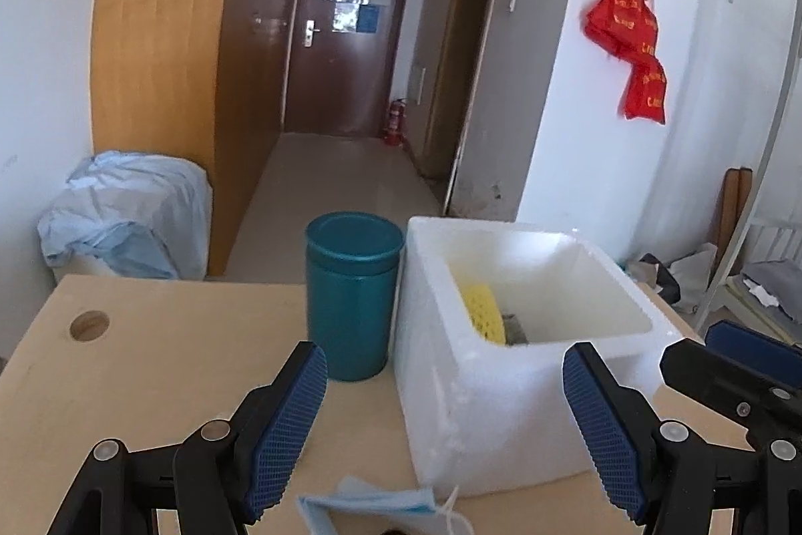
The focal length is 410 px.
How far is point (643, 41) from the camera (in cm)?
133.9
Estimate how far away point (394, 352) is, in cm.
38.7
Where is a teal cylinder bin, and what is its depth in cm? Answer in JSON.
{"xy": [353, 249], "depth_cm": 32.4}
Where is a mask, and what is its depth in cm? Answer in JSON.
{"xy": [413, 509], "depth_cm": 22.5}
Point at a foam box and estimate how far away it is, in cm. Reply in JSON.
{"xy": [487, 415], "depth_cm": 22.2}
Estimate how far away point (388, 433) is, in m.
0.331
